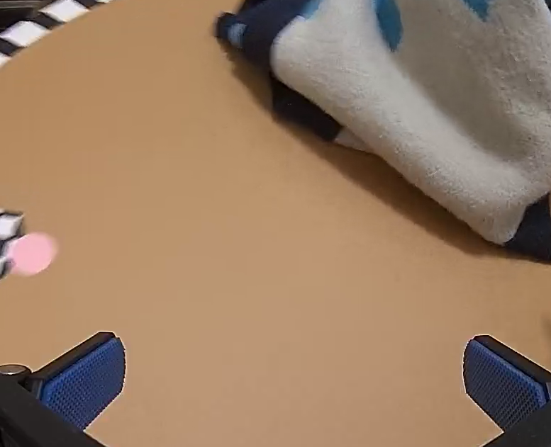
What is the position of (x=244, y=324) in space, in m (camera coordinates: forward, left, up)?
(0.259, 0.016, -0.050)

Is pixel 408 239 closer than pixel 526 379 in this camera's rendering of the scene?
No

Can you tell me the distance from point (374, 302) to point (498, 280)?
84mm

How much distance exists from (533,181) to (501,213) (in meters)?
0.027

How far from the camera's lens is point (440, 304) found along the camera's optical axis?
282mm

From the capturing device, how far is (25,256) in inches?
10.29

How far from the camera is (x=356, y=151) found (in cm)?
34.3

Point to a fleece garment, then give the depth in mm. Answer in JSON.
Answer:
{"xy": [461, 52], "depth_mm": 284}

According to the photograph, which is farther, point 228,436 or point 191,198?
point 191,198

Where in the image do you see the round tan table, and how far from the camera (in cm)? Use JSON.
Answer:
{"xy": [162, 159], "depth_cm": 31.4}

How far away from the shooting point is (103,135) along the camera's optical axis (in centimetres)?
32.0

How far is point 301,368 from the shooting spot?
0.816 feet

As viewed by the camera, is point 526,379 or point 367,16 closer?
point 526,379

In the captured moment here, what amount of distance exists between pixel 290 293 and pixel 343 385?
55mm

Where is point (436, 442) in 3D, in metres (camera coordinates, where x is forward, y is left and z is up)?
(0.233, -0.077, -0.106)

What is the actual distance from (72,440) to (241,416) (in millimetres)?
167

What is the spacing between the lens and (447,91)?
0.988 ft

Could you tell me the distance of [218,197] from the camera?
0.304m

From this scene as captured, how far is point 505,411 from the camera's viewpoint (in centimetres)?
10.8
